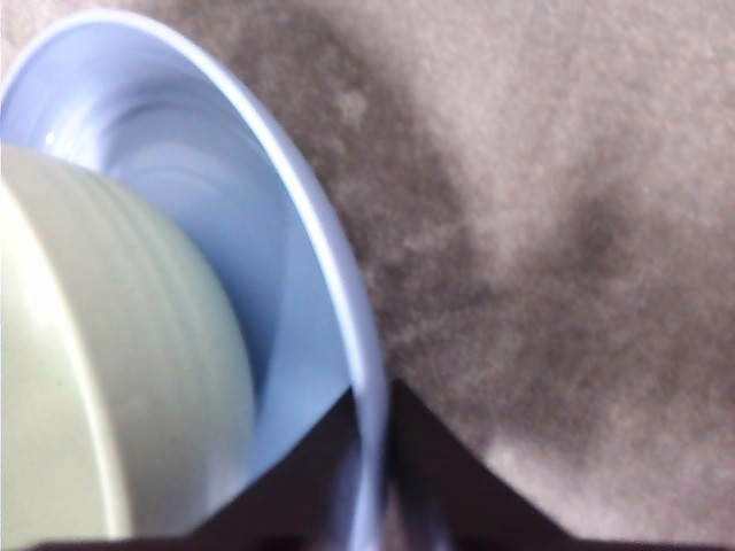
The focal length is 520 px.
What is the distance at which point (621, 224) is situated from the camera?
0.309 feet

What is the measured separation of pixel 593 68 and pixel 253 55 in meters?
0.086

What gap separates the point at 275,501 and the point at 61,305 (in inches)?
2.41

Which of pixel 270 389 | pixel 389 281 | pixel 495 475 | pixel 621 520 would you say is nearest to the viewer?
pixel 495 475

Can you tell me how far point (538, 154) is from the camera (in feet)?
0.330

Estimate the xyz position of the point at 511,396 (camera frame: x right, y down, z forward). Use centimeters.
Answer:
(2.9, 2.6, 11.1)

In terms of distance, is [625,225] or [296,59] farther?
[296,59]

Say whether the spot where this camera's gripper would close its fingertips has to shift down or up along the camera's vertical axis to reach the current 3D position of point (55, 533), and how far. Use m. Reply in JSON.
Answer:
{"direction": "down", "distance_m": 0.039}

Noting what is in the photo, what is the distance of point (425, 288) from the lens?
0.119 m

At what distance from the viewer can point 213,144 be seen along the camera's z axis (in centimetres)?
15.0

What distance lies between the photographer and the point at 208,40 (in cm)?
14.6

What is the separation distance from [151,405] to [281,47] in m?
0.091

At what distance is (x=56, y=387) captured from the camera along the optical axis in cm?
17.5

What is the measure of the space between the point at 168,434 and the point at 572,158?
0.099 meters

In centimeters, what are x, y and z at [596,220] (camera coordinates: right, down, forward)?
(4.1, -1.0, 9.7)

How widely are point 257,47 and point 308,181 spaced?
45mm

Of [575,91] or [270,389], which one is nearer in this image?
[575,91]

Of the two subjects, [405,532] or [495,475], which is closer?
[495,475]

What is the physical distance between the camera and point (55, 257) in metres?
0.107

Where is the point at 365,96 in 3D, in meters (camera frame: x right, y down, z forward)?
(-0.003, -0.041, 0.120)

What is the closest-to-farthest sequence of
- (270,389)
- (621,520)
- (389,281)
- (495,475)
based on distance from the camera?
(495,475) < (621,520) < (389,281) < (270,389)

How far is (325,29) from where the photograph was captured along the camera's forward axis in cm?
12.4

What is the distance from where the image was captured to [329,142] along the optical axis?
0.420ft

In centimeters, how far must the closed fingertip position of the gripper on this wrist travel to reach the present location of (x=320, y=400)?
1.9

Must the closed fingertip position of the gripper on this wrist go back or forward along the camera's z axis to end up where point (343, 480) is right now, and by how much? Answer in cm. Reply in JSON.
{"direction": "back", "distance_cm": 3.6}

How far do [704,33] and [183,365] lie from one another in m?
0.120

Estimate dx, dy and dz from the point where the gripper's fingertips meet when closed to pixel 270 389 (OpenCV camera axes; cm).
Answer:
(-3.2, 0.4, 2.6)
